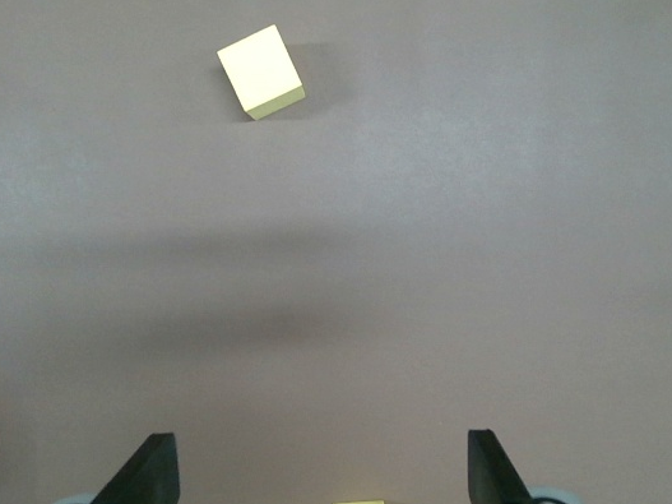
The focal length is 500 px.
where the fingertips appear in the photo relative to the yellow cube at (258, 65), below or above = below
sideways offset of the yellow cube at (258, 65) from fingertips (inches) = 3.1 left
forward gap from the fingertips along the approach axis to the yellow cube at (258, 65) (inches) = 12.8
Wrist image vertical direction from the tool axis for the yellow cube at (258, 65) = up
